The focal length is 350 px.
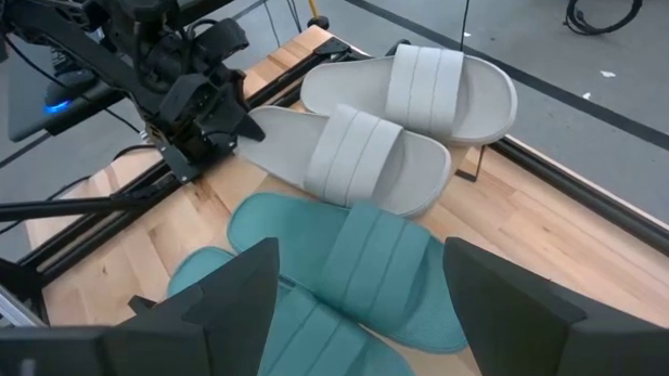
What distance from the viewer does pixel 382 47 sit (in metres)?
2.058

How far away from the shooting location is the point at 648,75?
5.148 ft

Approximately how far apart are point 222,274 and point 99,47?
0.469 meters

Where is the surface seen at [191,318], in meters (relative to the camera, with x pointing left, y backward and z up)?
(0.024, -0.059, -0.022)

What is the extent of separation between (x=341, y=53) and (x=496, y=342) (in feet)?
2.461

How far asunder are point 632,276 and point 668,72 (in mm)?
1699

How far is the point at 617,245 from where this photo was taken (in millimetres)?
456

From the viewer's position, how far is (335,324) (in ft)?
0.926

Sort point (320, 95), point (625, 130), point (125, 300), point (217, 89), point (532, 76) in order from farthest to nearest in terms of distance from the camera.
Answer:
point (532, 76) → point (625, 130) → point (125, 300) → point (320, 95) → point (217, 89)

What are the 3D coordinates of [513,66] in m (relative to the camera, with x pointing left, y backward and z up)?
(-0.901, -1.761, 0.611)

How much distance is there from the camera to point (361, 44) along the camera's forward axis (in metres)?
2.104

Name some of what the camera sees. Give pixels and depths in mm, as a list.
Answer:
- teal slides [347,251]: 301 mm

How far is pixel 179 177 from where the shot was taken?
648 mm

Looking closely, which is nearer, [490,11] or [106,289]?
[106,289]

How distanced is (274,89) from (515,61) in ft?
5.042

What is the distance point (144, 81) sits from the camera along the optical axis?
397 millimetres

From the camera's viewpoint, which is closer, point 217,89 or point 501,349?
point 501,349

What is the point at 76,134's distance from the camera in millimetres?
2236
